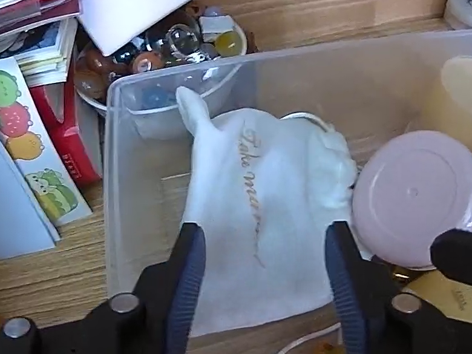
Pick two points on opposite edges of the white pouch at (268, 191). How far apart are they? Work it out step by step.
Physical size ≈ 9.4 cm
Edges: (265, 113), (275, 320)
Size in pixels = √((275 - 265)² + (320 - 113)²) = 207 px
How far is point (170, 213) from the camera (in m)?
0.197
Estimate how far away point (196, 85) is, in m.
0.175
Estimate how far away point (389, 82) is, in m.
0.206
